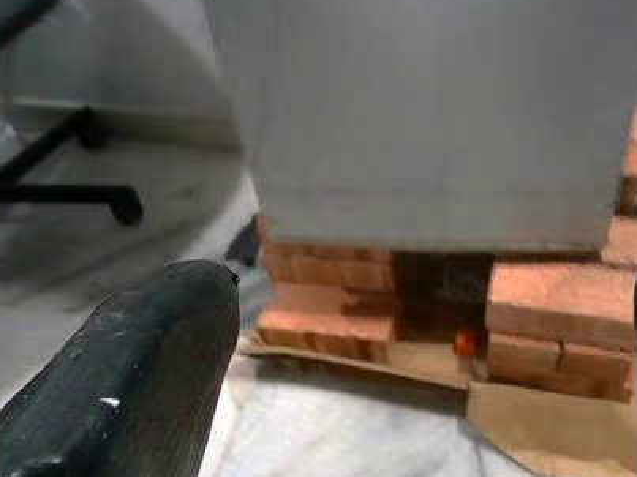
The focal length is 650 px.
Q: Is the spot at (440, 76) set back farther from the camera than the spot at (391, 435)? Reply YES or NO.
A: NO
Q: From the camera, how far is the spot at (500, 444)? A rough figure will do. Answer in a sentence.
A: I'd estimate 31 in.
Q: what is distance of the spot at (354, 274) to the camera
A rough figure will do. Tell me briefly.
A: Close to 36 in.
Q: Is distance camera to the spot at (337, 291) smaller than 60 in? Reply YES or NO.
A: YES
